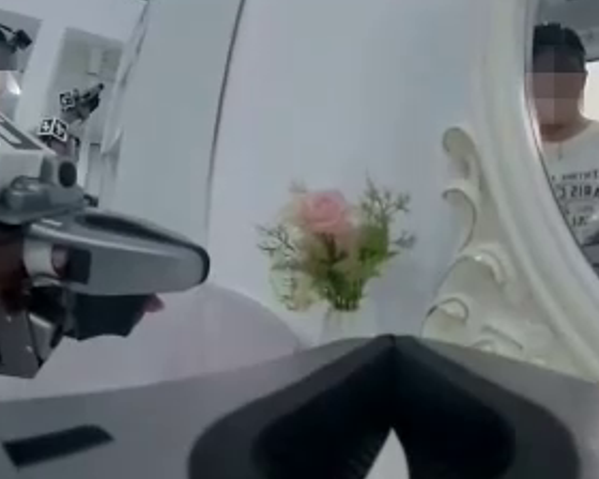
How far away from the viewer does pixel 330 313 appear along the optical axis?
36.7 centimetres

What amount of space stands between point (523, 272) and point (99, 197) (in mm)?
1574

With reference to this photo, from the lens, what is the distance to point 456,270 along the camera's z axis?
290 mm

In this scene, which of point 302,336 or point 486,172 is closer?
point 486,172

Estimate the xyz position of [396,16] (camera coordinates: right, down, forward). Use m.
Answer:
(0.126, -0.324, 0.384)

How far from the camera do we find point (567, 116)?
8.11 inches

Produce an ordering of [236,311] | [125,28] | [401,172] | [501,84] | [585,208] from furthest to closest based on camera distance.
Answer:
[125,28] > [236,311] > [401,172] > [501,84] > [585,208]

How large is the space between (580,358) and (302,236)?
10.88 inches

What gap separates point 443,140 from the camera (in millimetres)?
285

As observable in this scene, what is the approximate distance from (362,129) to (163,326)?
733 mm

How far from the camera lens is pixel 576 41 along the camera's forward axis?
0.191 metres

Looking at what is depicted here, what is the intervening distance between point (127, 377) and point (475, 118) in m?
0.970

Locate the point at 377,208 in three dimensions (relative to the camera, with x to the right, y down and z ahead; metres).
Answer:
(0.067, -0.026, 0.278)

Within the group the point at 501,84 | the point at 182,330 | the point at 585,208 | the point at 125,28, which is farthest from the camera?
the point at 125,28

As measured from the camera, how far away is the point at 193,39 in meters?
0.835

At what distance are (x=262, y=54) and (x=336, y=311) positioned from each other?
0.651 meters

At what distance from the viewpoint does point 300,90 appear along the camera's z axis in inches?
22.72

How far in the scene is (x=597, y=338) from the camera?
0.586 feet

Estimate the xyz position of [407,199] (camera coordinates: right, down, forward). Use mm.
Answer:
(131, -47, 381)

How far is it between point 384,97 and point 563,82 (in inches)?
9.65

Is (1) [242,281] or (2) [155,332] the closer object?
(1) [242,281]

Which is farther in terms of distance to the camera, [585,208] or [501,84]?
[501,84]

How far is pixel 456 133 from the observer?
0.884 ft
